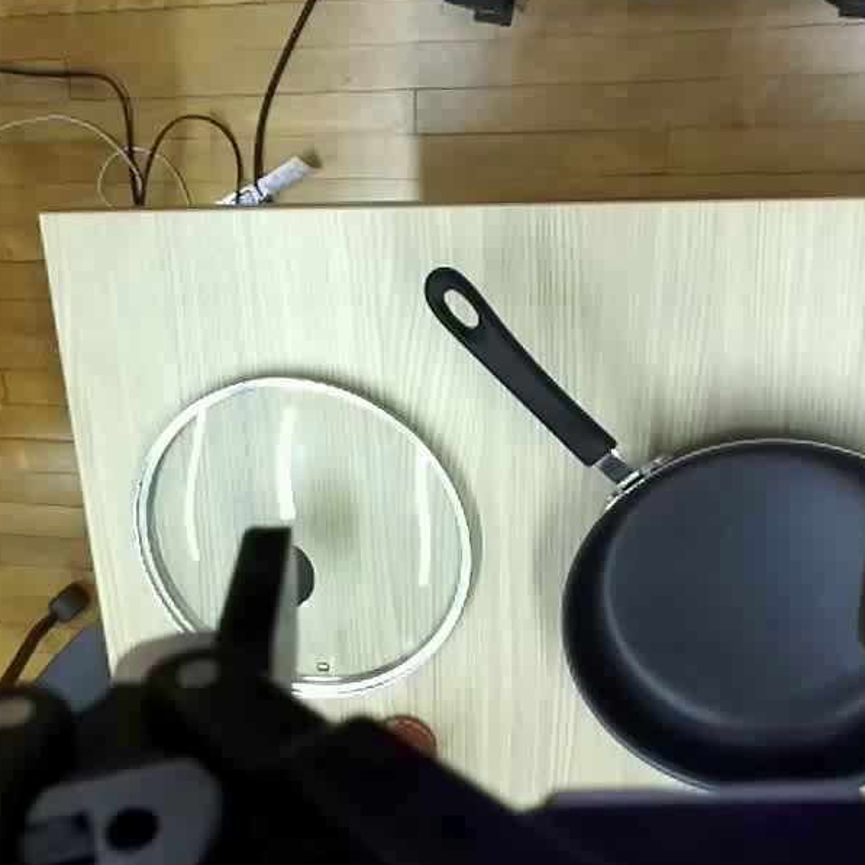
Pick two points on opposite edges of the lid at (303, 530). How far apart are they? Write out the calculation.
True span ≈ 27.9 cm
Edge pixels: (152, 447), (459, 617)
Span in the image = sqrt((459 - 152)^2 + (617 - 447)^2) = 351 px
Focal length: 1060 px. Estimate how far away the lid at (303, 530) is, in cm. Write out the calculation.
Depth = focal length * true span / span in the image = 1060 * 27.9 / 351 = 84.3 cm
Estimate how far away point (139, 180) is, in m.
1.707
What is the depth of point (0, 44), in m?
1.683
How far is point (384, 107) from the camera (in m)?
1.567
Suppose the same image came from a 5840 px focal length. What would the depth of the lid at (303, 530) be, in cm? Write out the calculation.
Depth = focal length * true span / span in the image = 5840 * 27.9 / 351 = 464.2 cm
